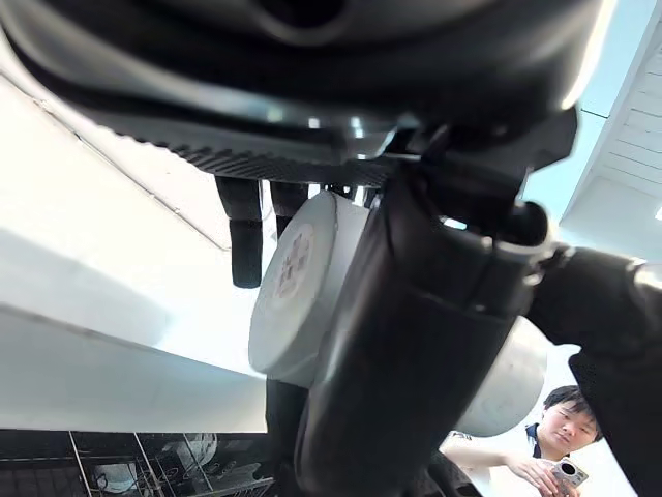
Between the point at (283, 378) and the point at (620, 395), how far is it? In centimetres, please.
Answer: A string stretched from the point at (620, 395) to the point at (283, 378) would measure 9.6 centimetres.
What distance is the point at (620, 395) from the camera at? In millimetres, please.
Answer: The range from the camera to the point at (620, 395) is 85 millimetres.
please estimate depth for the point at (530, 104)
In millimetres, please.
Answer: The point at (530, 104) has a depth from the camera of 49 millimetres.
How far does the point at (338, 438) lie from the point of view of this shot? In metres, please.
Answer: From the viewpoint of this photo, the point at (338, 438) is 0.077 metres away.
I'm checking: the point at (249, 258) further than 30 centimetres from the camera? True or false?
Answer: False
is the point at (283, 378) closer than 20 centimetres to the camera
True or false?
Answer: True
